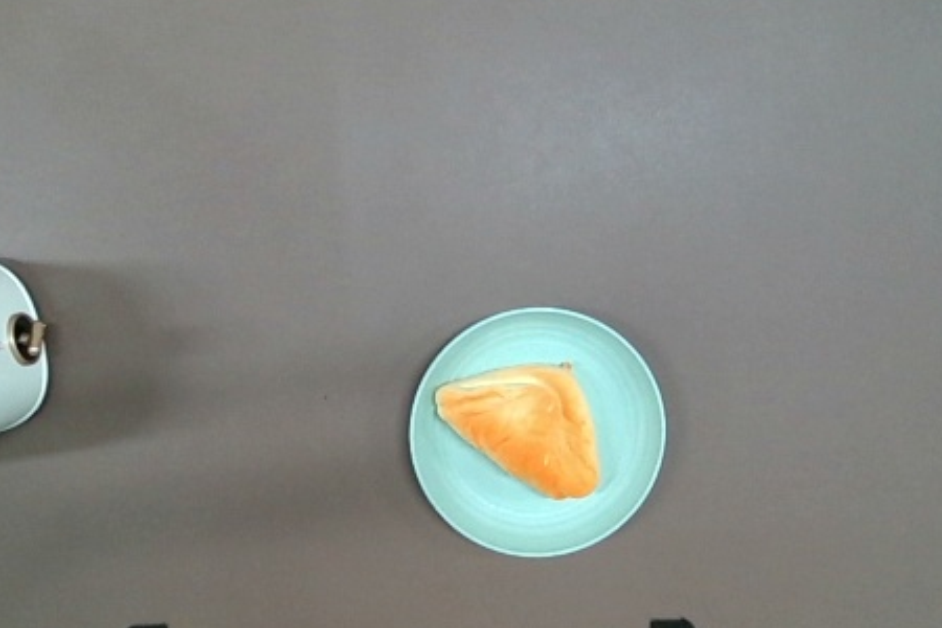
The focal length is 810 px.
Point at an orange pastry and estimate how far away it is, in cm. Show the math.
Position in the image: (524, 415)
Opposite edges: (469, 443), (593, 425)
Span in pixels = √((593 - 469)² + (443 - 425)²) = 125 px
Physical span ≈ 9.8 cm
Distance from the camera = focal length · physical span / span in pixels = 810 · 9.8 / 125 = 63.5 cm
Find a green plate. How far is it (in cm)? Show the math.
Position in the image: (482, 503)
Opposite edges: (409, 432), (664, 432)
Span in pixels = 664 - 409 = 255 px
Physical span ≈ 20.0 cm
Distance from the camera = focal length · physical span / span in pixels = 810 · 20.0 / 255 = 63.5 cm
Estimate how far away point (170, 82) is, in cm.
61.2
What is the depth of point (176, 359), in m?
0.64
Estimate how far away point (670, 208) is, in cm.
62.9
